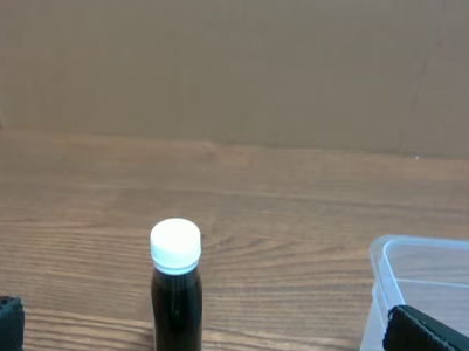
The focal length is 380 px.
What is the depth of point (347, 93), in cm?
56.4
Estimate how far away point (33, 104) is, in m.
0.636
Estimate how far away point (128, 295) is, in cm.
32.7
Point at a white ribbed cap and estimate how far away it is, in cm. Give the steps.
Location: (174, 234)
Edges: (150, 246), (200, 246)
Apparent size = 200 − 150 = 50 px
Physical size ≈ 2.9 cm
Depth = focal length × physical size ÷ apparent size = 380 × 2.9 ÷ 50 = 22.0 cm
